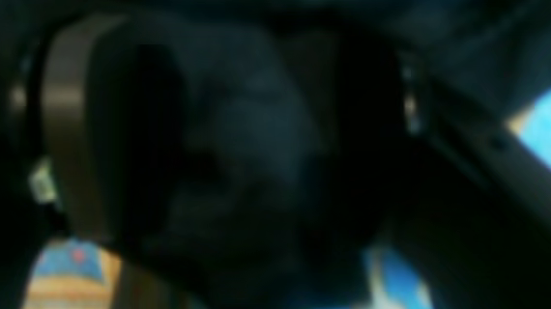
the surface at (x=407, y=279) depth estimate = 13.9 cm
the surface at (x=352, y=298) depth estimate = 14.1 cm
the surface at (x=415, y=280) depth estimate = 13.9 cm
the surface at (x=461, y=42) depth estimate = 11.0 cm
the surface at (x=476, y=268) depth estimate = 8.2 cm
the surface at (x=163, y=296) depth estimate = 15.1 cm
